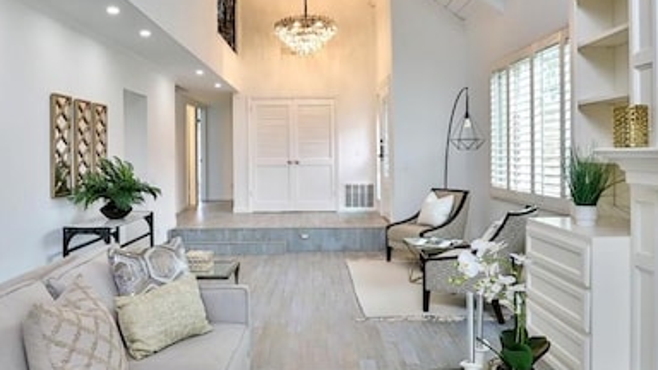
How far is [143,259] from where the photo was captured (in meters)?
2.58

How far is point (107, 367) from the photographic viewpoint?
72.2 inches

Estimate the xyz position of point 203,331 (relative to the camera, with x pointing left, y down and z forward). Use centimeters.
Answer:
(60, 70, 255)

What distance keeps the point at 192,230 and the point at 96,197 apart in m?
3.12

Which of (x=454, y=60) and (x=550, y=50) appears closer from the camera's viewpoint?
(x=550, y=50)

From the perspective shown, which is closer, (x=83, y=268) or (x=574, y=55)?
(x=83, y=268)

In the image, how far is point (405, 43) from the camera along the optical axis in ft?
24.1

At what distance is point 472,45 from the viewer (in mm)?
7131

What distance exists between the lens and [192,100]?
10495mm

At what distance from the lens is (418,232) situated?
20.5ft

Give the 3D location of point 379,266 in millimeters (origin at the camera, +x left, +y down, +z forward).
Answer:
(-582, 950, 6399)

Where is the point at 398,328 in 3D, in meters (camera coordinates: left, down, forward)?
(-0.52, 1.09, 4.21)

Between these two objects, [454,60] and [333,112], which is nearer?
[454,60]

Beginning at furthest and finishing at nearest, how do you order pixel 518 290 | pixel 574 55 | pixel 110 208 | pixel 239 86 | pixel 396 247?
pixel 239 86, pixel 396 247, pixel 110 208, pixel 574 55, pixel 518 290

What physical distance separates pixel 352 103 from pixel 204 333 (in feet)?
22.8

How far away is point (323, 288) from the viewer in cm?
542

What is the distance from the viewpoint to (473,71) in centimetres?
708

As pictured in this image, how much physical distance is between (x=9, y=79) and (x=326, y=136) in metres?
6.13

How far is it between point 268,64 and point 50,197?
218 inches

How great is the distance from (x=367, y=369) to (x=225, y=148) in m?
8.68

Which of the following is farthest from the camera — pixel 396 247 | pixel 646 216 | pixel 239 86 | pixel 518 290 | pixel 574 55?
pixel 239 86

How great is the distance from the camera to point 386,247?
6980mm

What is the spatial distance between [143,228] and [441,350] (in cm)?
408
